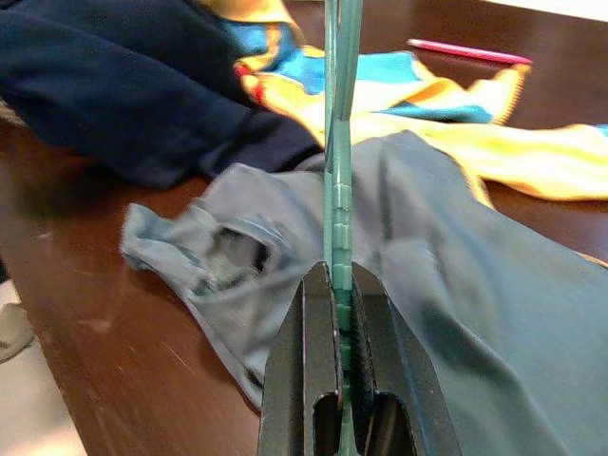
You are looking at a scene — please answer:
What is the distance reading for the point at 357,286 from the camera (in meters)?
0.091

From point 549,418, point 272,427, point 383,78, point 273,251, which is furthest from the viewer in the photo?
point 383,78

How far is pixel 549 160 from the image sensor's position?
0.278 metres

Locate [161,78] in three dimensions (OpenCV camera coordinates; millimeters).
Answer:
(-105, -107, 285)

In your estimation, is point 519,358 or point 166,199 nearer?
point 519,358

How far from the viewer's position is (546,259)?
0.680 ft

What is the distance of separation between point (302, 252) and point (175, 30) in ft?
0.702

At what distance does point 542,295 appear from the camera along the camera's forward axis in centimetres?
19.1

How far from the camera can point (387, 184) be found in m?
0.242

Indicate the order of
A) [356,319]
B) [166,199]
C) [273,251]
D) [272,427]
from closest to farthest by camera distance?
[272,427]
[356,319]
[273,251]
[166,199]

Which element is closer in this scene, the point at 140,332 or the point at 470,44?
the point at 140,332

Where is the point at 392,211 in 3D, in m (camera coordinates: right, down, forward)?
(0.054, -0.007, 0.230)

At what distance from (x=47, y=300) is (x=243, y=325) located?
0.472ft

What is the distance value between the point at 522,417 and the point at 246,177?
0.620ft

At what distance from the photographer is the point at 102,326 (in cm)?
22.6

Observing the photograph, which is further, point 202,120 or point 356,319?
point 202,120

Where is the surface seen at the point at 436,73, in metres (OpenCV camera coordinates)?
(0.145, -0.161, 0.412)

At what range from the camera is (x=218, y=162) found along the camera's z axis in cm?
30.5

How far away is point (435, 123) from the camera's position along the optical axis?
314mm

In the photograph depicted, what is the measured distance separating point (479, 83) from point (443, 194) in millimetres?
216

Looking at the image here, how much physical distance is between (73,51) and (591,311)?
33.2 centimetres

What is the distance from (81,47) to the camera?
0.250 meters

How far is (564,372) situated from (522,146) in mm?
180
